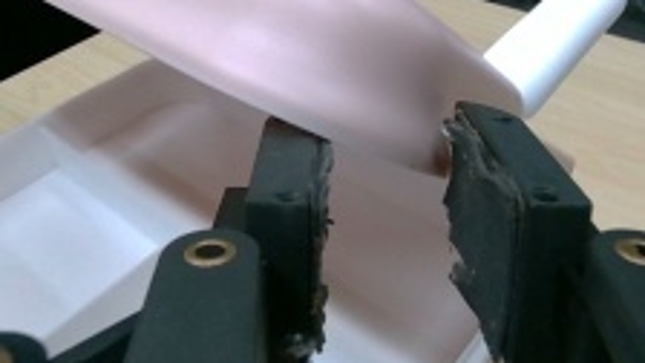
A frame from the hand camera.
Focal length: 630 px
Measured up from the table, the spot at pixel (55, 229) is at 9.8cm.
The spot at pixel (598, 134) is 0.0cm above the table.
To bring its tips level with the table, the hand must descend 21.5cm.
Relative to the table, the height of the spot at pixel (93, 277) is 9.4cm.
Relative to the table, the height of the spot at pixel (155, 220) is 9.7cm.
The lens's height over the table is 28.7cm.
